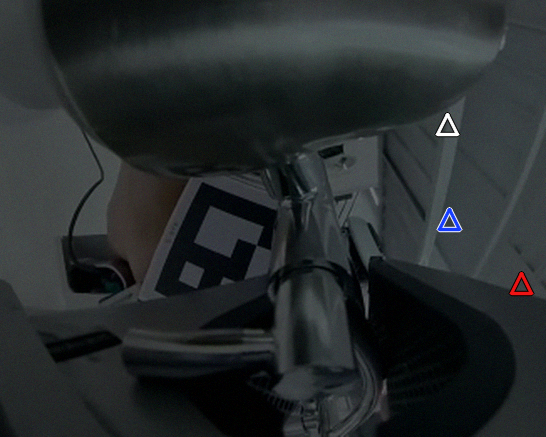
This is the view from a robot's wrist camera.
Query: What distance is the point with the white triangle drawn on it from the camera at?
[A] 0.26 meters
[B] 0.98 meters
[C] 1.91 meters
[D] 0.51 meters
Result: D
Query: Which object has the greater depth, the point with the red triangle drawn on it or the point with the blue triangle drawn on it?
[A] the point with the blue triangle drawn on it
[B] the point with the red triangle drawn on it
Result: B
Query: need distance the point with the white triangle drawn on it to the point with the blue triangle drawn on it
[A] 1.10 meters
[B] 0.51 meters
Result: A
